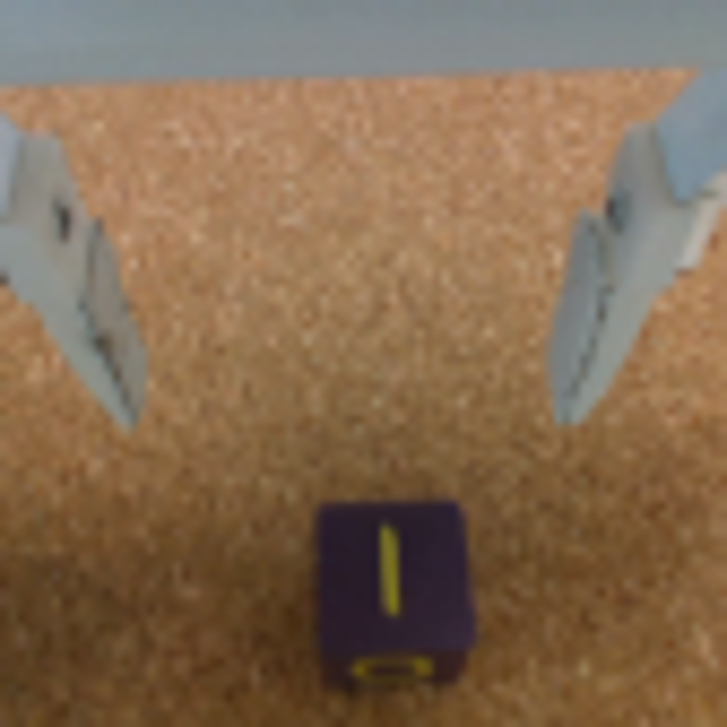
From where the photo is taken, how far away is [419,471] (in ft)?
0.840

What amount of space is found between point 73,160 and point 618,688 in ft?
0.786

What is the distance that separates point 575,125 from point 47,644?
0.240 meters

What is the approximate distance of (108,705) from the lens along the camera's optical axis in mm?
223

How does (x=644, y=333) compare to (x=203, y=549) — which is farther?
(x=644, y=333)

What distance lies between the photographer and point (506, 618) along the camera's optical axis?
235mm

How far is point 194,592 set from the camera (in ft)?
0.778

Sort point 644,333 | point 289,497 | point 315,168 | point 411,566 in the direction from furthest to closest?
point 315,168
point 644,333
point 289,497
point 411,566

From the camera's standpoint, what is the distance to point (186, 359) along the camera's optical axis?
274 millimetres

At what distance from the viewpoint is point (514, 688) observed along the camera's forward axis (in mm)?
226

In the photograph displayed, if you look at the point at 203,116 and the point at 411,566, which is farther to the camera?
the point at 203,116

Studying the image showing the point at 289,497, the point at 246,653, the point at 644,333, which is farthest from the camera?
the point at 644,333

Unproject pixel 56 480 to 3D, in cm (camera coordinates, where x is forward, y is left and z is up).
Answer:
(25.3, 8.7, -3.2)

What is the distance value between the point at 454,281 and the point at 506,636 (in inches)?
4.44

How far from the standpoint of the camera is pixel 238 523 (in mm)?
247

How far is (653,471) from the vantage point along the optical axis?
0.843ft

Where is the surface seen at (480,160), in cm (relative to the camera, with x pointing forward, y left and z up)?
(31.9, -3.8, 7.2)

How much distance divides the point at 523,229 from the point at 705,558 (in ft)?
0.392

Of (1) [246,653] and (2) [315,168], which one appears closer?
(1) [246,653]

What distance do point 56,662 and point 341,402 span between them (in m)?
0.101

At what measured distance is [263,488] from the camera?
0.253 m

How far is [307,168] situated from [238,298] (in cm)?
5.9

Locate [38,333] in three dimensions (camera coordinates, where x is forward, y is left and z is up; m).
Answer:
(0.279, 0.101, 0.010)
